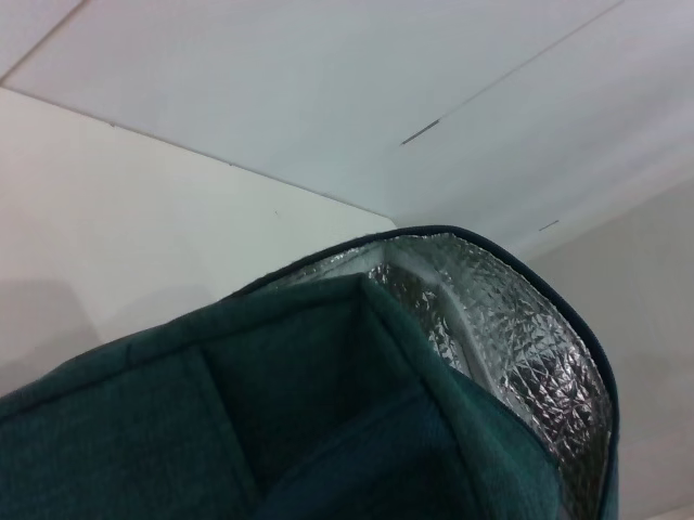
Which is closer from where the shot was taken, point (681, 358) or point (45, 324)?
point (45, 324)

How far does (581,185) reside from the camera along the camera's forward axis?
1.09 meters

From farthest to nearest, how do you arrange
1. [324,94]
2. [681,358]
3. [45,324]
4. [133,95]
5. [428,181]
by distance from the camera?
[681,358]
[428,181]
[324,94]
[133,95]
[45,324]

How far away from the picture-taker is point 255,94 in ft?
1.57

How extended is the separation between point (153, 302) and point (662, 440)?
52.03 inches

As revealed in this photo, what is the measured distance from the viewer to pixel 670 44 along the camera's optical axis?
2.234 ft

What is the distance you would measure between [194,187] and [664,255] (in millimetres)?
1189

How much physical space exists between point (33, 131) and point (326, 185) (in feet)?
1.13

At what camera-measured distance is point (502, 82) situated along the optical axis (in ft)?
2.03

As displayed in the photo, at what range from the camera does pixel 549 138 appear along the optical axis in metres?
0.81

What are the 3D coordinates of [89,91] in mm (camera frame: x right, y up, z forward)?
(-153, 105, 406)

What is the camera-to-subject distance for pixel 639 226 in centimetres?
140.8

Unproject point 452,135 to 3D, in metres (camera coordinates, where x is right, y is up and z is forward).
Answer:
(0.117, 0.133, 0.693)

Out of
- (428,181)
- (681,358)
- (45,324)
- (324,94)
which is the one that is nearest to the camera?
(45,324)

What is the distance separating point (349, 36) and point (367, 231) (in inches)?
13.60

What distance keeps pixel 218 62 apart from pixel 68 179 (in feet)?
0.40

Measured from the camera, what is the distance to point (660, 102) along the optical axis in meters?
0.84

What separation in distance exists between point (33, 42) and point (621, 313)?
133.1 centimetres

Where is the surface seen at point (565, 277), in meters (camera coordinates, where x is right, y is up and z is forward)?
(0.495, -0.033, 1.461)

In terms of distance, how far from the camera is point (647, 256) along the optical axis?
1.40 m

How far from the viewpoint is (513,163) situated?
852 mm

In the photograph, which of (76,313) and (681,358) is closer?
(76,313)

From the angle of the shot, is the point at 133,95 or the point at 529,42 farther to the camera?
the point at 529,42
